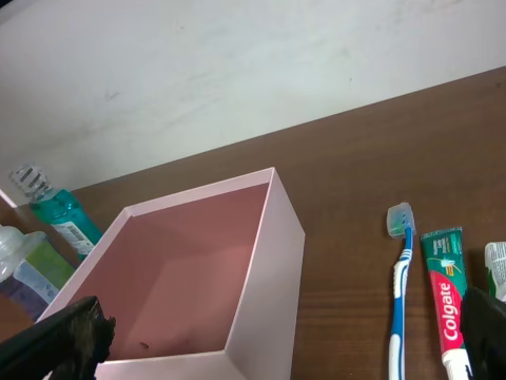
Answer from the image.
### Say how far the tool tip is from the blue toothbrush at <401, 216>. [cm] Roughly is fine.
My estimate: 27 cm.

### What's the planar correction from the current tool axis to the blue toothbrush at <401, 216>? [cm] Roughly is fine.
Shift 13 cm to the right and 9 cm down.

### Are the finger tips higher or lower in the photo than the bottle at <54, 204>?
The finger tips are lower in the photo.

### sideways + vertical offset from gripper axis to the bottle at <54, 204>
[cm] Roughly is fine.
To line the gripper up with the bottle at <54, 204> in its own frame, it should move 26 cm to the left and 12 cm down.

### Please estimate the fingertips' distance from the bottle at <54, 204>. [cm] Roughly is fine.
The gap is 42 cm.

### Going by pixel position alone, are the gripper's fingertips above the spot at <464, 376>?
Yes.

